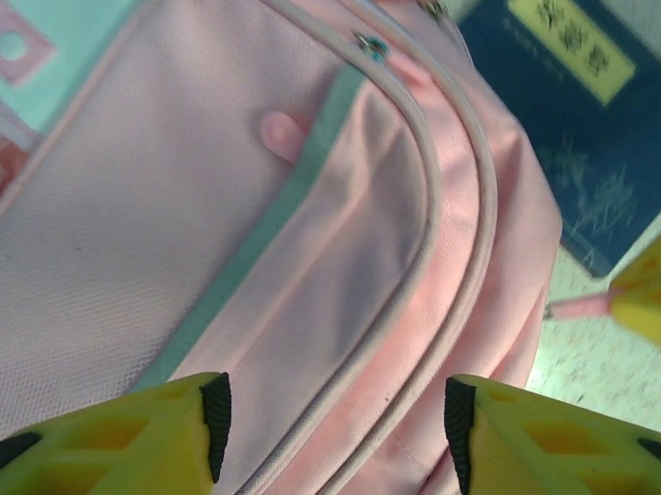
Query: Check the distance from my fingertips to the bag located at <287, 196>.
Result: approx. 7.8 centimeters
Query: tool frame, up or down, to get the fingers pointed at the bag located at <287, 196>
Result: up
